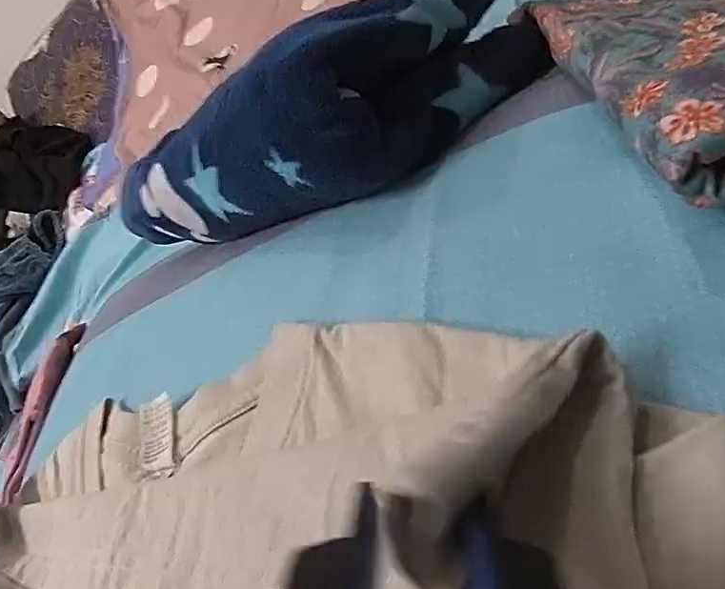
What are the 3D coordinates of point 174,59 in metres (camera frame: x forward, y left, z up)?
(1.014, 0.361, 0.449)

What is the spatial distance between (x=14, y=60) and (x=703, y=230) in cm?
193.7

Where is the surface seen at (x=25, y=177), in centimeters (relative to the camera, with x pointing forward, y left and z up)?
(118.4, 78.6, 28.5)

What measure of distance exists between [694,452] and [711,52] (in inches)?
5.58

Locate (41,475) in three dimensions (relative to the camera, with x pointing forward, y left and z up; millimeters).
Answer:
(352, 228, -119)

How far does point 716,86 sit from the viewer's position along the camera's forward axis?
0.481 feet

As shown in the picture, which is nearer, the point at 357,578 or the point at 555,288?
the point at 357,578

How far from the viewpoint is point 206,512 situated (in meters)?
0.217

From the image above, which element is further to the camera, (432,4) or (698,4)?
(432,4)

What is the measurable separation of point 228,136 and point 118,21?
3.645 feet

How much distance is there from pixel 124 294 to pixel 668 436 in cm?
56.8

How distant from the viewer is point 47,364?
1.928 ft

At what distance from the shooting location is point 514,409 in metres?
0.129

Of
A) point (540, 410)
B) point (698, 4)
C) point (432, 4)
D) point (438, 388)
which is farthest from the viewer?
point (432, 4)

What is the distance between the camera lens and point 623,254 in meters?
0.179

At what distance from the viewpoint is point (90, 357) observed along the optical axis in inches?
17.80

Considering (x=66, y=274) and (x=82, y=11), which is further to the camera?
(x=82, y=11)

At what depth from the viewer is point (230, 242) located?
0.432m

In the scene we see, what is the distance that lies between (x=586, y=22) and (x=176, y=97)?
0.837 m

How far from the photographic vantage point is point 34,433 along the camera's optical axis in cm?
49.5

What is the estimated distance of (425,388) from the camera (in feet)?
0.601

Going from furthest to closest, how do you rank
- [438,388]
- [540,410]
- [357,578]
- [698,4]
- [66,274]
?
[66,274], [698,4], [438,388], [540,410], [357,578]

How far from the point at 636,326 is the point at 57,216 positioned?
123.2 centimetres
